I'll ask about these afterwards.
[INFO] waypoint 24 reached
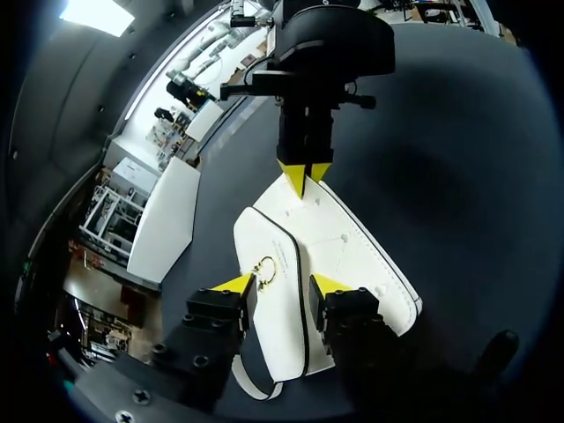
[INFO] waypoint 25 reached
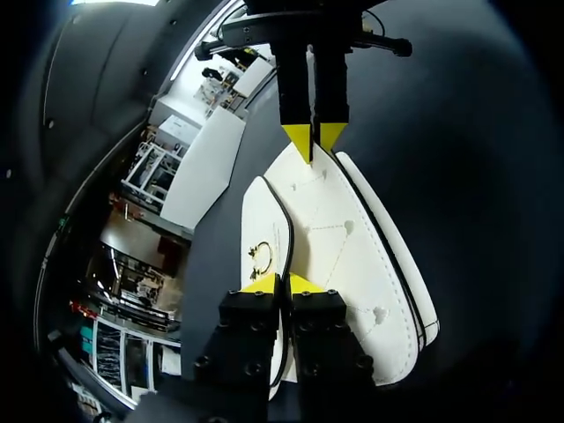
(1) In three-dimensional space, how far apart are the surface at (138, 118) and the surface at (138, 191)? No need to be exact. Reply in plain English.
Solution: It's about 2792mm.
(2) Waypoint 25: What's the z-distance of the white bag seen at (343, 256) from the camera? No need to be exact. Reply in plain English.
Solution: I'd say 102mm.
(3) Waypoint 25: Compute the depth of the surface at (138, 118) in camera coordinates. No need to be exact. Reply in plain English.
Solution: I'd say 3587mm.
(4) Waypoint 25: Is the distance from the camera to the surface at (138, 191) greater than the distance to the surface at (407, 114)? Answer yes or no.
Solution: Yes
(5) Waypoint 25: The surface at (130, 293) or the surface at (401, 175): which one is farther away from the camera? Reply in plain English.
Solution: the surface at (130, 293)
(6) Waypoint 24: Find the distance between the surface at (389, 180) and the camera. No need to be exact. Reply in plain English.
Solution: The depth is 184mm.
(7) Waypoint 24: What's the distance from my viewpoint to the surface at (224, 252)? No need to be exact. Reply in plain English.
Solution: 340mm, roughly.
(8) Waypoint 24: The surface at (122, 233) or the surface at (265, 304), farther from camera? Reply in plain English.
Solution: The surface at (122, 233) lies farther out.
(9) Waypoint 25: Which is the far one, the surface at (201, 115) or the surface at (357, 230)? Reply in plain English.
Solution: The farther one is the surface at (201, 115).
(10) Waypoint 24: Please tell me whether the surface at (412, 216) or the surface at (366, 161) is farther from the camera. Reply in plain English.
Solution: The surface at (366, 161) is the more distant one.
